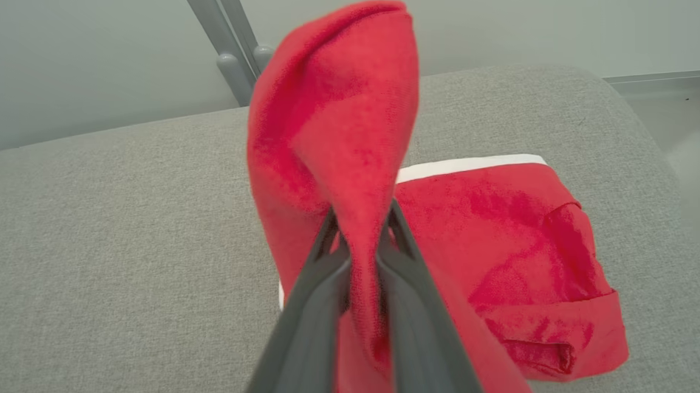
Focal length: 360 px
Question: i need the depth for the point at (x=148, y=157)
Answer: 380 mm

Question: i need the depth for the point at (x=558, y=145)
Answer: 340 mm

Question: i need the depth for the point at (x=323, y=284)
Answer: 73 mm

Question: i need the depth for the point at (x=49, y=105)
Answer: 683 mm

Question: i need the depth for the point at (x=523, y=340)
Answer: 228 mm

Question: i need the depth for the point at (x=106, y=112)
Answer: 716 mm

